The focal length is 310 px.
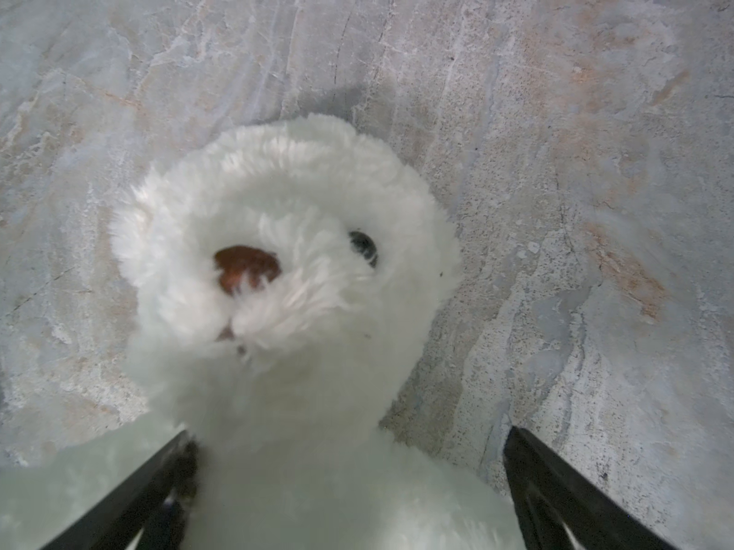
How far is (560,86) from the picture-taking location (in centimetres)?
19.0

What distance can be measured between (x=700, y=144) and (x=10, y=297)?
0.412 metres

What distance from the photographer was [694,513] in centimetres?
15.7

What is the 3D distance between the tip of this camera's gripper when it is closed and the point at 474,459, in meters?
0.097

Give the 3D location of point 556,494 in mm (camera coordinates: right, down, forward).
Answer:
(44, 48, 75)

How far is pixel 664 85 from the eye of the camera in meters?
0.188

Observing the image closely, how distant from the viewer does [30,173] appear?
188 millimetres

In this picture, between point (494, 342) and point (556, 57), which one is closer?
point (494, 342)

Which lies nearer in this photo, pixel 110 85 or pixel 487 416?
pixel 487 416

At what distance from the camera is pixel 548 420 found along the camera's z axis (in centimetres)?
16.3

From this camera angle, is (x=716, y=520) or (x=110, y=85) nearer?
(x=716, y=520)

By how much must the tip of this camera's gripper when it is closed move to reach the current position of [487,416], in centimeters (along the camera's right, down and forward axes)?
(6.8, 1.9, 6.9)

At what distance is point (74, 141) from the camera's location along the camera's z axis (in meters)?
0.191

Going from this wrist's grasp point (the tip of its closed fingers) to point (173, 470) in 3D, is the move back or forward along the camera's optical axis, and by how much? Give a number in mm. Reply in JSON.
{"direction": "back", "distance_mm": 17}

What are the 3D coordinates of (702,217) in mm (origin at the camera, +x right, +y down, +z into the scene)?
(182, -29, 177)

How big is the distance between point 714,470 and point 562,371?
0.079 metres

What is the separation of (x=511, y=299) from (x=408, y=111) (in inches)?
4.70

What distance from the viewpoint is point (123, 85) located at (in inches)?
7.72

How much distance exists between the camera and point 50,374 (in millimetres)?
170

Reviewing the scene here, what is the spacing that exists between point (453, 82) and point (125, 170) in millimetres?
212

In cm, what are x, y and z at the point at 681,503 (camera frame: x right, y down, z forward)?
(15.1, 10.3, 15.7)

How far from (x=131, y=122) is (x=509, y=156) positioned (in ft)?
0.779

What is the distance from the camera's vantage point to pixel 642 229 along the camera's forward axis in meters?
0.176

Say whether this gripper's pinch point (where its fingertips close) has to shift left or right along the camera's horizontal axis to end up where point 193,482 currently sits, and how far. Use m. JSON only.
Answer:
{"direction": "left", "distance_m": 0.044}

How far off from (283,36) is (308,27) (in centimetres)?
1.7
